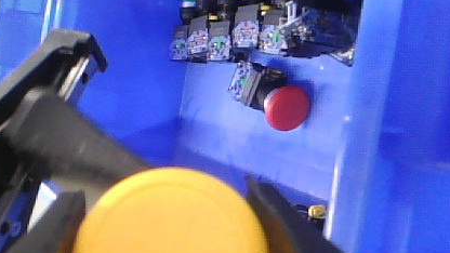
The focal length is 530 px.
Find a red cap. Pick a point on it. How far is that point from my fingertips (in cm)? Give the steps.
Where the fingertips would meet: at (169, 227), depth ~ 11.7 cm
Red cap: at (287, 107), depth ~ 41.7 cm
Ahead = object depth - fingertip depth = 41.7 - 11.7 = 30.0 cm
Right of the fingertips ~ 10.0 cm
Down from the fingertips ~ -1.2 cm
Distance = sqrt(ahead**2 + right**2 + down**2) = sqrt(30.0**2 + 10.0**2 + (-1.2)**2) = 31.6 cm
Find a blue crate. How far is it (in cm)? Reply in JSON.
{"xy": [400, 145], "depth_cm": 17.4}
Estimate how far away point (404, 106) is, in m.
0.17
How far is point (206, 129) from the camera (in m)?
0.55
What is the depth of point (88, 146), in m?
0.16
